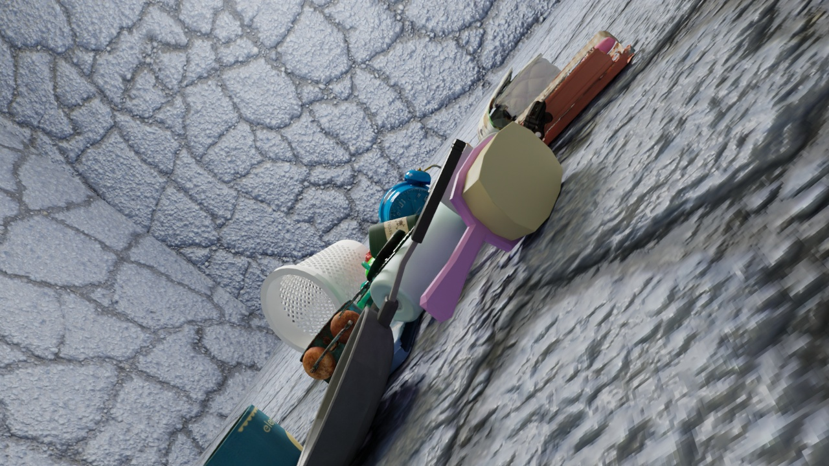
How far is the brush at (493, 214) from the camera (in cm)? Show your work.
Opposite edges: (560, 163), (420, 305)
True span across the view: about 18.0 cm
Span in the image = sqrt((560 - 420)^2 + (305 - 163)^2) = 199 px
Focal length: about 590 px
Distance = focal length * true span / span in the image = 590 * 18.0 / 199 = 53.4 cm
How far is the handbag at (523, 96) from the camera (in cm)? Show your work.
Opposite edges: (547, 59), (478, 137)
True span across the view: about 16.9 cm
Span in the image = sqrt((547 - 478)^2 + (137 - 59)^2) = 104 px
Distance = focal length * true span / span in the image = 590 * 16.9 / 104 = 95.9 cm
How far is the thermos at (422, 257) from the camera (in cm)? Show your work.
Opposite edges: (456, 214), (379, 308)
True span across the view: about 14.9 cm
Span in the image = sqrt((456 - 379)^2 + (308 - 214)^2) = 122 px
Distance = focal length * true span / span in the image = 590 * 14.9 / 122 = 72.1 cm
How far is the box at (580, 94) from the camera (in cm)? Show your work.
Opposite edges: (631, 46), (542, 139)
True span across the view: about 15.7 cm
Span in the image = sqrt((631 - 542)^2 + (139 - 46)^2) = 129 px
Distance = focal length * true span / span in the image = 590 * 15.7 / 129 = 71.8 cm
